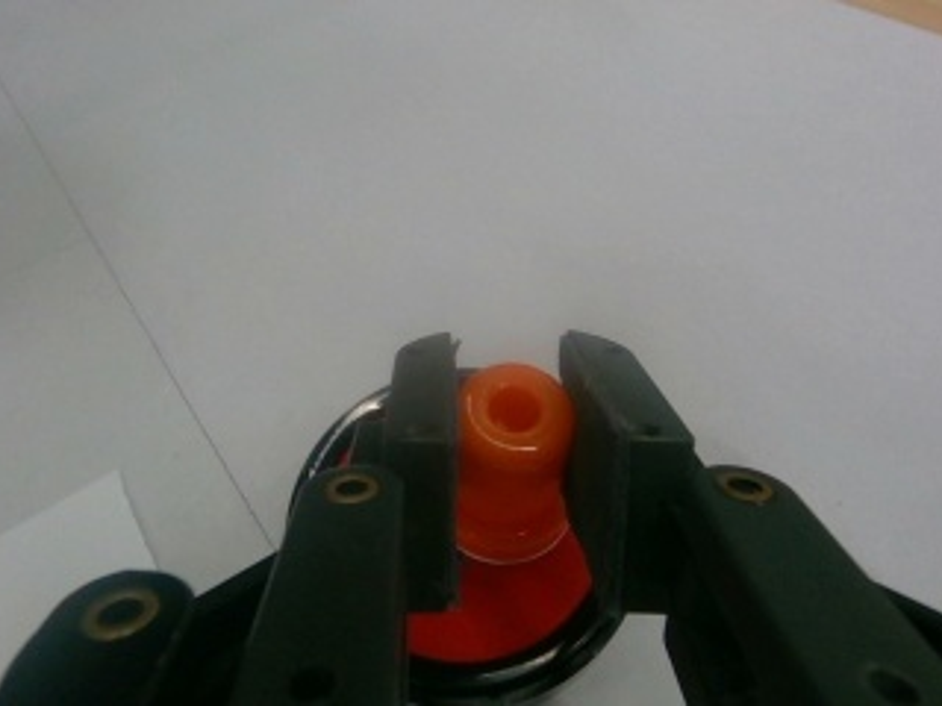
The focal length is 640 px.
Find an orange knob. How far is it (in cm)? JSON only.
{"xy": [516, 413], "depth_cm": 9.6}
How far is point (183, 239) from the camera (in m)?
0.199
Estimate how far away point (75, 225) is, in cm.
20.7
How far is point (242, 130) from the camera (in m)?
0.234
